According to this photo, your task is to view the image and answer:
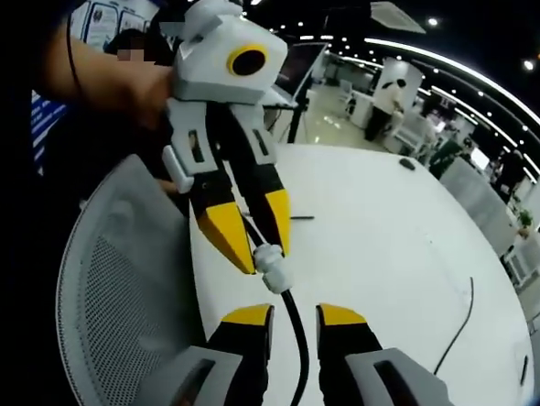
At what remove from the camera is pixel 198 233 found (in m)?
0.340

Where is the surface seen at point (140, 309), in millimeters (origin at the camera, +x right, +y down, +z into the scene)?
(-165, 127, 174)

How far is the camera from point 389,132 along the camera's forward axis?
305.2 cm

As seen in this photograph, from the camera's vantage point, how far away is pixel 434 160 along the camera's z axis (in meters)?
1.954

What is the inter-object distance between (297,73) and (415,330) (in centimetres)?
77.8

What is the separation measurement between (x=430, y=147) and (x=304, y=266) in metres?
3.457

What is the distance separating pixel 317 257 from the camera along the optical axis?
341 mm

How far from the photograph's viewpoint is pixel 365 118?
3586 mm

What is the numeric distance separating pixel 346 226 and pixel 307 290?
7.39 inches

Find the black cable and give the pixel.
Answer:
(303, 344)

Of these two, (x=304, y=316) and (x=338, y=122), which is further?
(x=338, y=122)

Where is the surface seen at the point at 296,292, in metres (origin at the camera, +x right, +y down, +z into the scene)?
(0.040, 0.144, 0.285)

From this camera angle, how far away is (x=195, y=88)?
10.6 centimetres

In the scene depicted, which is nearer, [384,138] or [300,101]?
[300,101]

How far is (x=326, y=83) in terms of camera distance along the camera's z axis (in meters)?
4.829

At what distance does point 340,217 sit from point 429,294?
11.70 inches

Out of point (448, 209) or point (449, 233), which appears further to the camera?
point (448, 209)

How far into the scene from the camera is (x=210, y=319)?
9.14 inches
